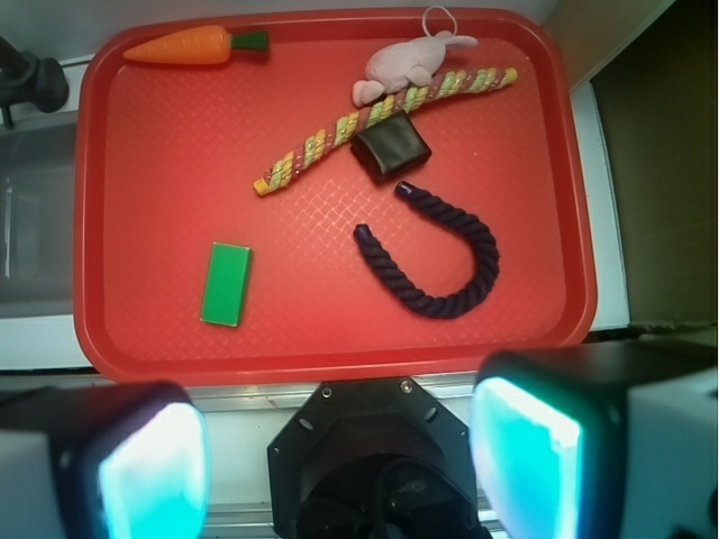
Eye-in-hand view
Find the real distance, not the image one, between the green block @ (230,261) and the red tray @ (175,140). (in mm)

116 millimetres

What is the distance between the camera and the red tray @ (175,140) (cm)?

30.1 centimetres

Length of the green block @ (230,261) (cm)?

5.9 centimetres

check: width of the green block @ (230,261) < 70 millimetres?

Yes

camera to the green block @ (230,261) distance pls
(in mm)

281 millimetres

